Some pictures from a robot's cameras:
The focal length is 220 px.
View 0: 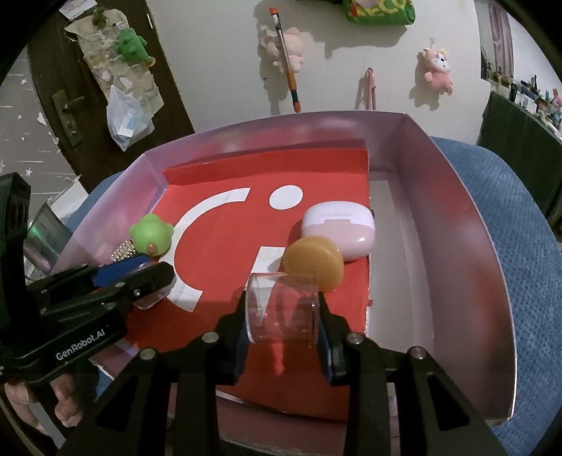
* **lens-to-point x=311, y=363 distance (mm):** 107
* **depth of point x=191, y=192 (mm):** 245
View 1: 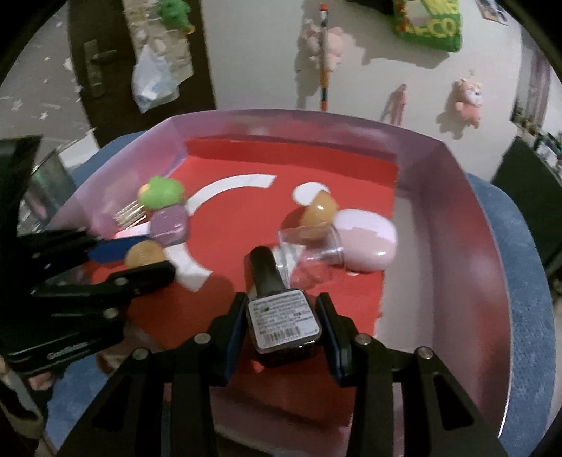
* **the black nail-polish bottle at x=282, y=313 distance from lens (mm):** 100
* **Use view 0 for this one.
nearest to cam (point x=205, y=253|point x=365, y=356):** point x=365, y=356
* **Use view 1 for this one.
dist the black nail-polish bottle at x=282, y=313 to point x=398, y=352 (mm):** 57
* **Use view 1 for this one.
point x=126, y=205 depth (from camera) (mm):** 195
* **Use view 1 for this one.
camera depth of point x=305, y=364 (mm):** 107
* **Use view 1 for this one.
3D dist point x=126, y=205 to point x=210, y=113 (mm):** 141
